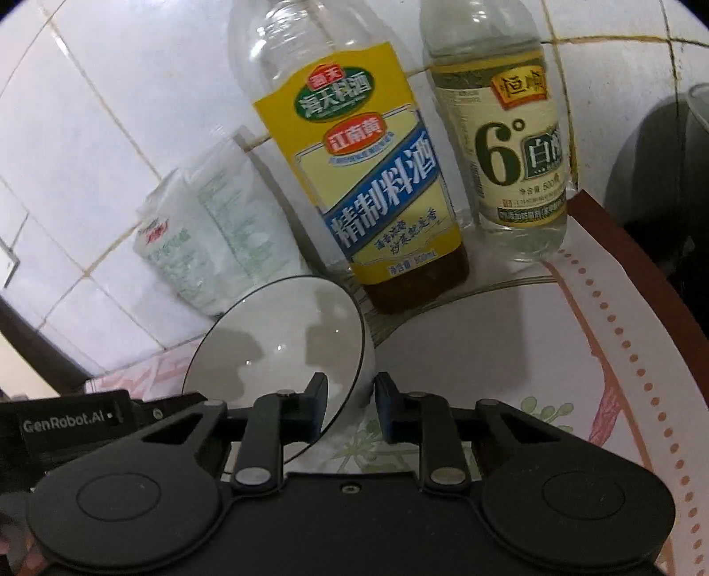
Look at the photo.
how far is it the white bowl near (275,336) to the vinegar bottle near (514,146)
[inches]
The 3D distance between the white bowl near (275,336) and the vinegar bottle near (514,146) comes to 7.0 inches.
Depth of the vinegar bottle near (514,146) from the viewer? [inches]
The distance between the lens and the vinegar bottle near (514,146) is 5.8 inches.
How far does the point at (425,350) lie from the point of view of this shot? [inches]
The camera's distance to the point at (425,350) comes out to 8.0 inches.
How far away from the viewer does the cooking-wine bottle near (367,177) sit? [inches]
From where the picture was taken, the cooking-wine bottle near (367,177) is about 6.3 inches away.
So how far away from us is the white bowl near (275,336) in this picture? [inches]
The distance between the lens and the white bowl near (275,336) is 7.8 inches.
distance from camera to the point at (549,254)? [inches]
Looking through the camera, the point at (549,254) is about 7.8 inches away.
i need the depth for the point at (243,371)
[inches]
The point at (243,371) lies at roughly 7.5 inches from the camera.
